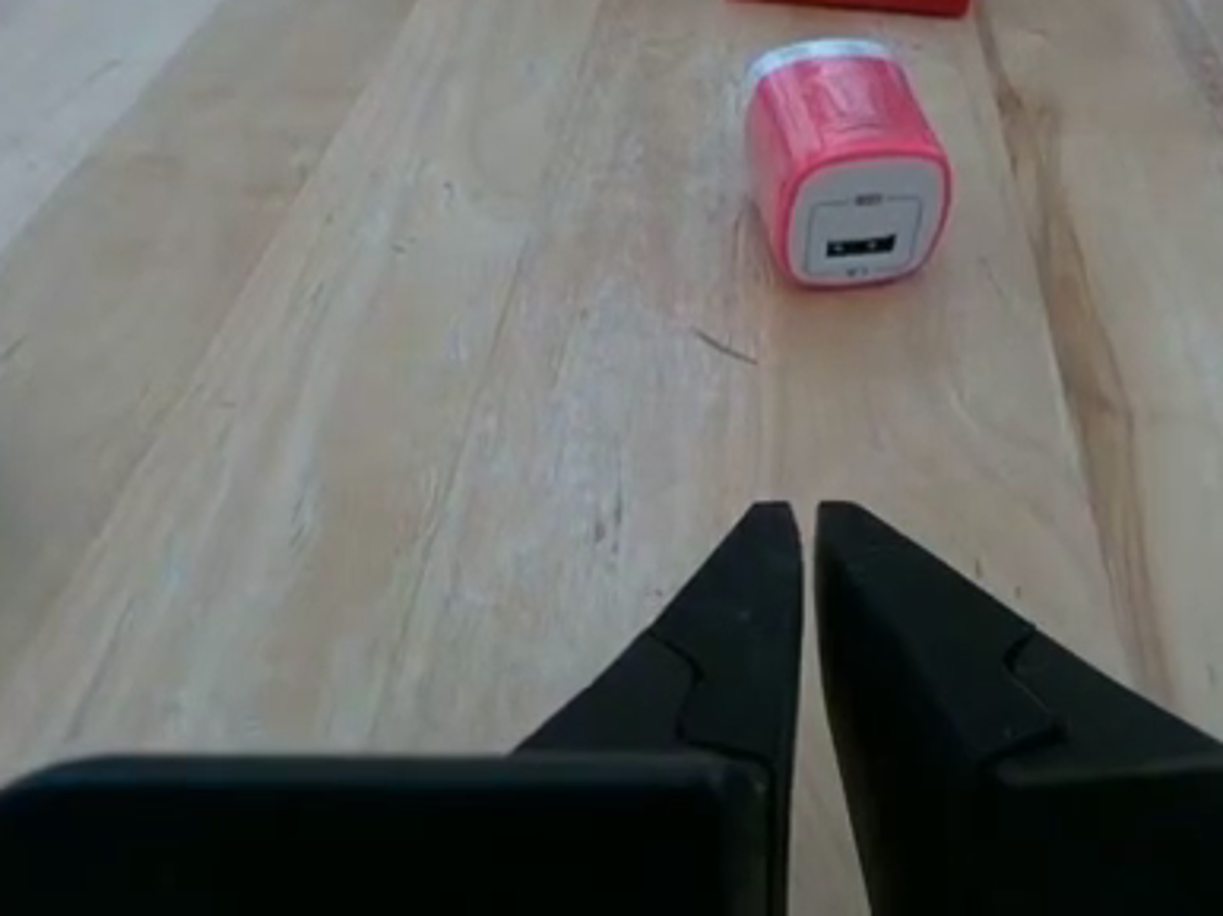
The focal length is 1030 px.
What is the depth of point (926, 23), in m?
0.252
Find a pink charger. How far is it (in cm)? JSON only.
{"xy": [853, 175], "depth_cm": 16.4}
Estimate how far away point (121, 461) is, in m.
0.151
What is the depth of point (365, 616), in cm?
13.4
